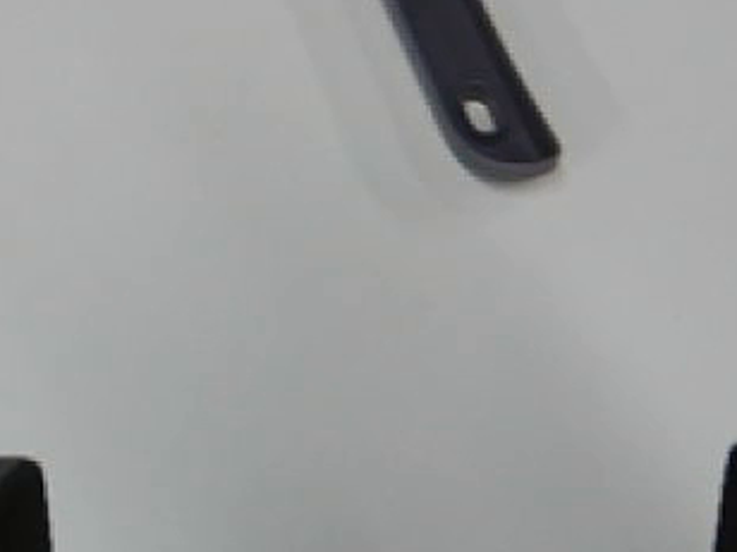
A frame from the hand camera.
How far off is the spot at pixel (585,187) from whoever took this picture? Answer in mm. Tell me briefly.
Relative to the camera, the spot at pixel (585,187) sits at a depth of 368 mm.
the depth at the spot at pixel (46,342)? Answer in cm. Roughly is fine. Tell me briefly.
The estimated depth of the spot at pixel (46,342) from the camera is 37 cm.
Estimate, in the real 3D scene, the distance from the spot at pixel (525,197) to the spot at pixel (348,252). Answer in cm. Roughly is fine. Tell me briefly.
distance from the spot at pixel (525,197) to the spot at pixel (348,252) is roughly 6 cm
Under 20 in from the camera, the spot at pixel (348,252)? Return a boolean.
true
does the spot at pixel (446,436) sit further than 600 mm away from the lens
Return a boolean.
false
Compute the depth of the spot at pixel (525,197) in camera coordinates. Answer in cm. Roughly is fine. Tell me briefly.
The spot at pixel (525,197) appears at a camera distance of 37 cm.
